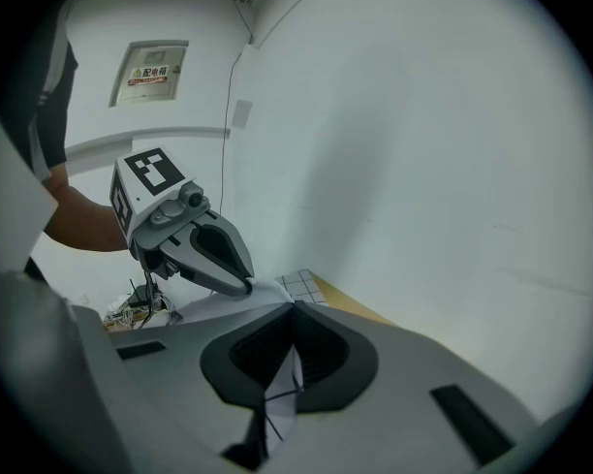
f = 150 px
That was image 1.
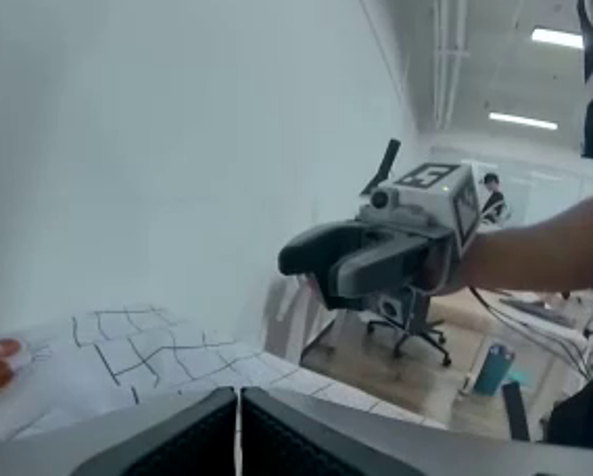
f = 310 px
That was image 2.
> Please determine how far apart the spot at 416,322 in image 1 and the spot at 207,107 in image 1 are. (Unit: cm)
approx 142.9 centimetres
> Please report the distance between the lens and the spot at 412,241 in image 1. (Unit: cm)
It's roughly 26.9 centimetres from the lens.
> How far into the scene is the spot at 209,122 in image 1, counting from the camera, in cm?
The spot at 209,122 in image 1 sits about 72.1 centimetres away.
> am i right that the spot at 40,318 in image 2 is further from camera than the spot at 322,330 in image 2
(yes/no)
No
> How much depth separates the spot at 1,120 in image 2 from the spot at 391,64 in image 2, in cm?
233.3 centimetres more distance.
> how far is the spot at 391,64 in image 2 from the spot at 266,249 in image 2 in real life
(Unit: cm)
240.3 centimetres or so.
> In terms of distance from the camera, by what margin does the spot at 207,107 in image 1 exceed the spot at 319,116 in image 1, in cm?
Just about 29.2 centimetres.
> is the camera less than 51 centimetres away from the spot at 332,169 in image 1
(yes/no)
Yes
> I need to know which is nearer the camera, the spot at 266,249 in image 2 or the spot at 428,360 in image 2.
I'd say the spot at 266,249 in image 2.
